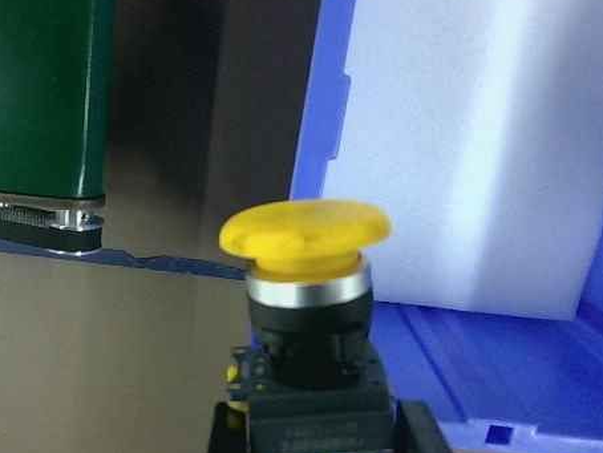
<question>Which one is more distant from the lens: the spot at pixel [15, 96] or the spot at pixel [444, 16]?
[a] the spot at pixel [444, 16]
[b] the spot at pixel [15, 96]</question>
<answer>a</answer>
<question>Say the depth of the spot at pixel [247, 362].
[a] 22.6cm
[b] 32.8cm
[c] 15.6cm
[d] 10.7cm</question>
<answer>c</answer>
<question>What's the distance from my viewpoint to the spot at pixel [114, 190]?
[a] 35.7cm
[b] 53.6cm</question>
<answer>a</answer>
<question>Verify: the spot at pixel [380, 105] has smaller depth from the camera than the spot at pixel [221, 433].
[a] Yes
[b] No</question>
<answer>b</answer>
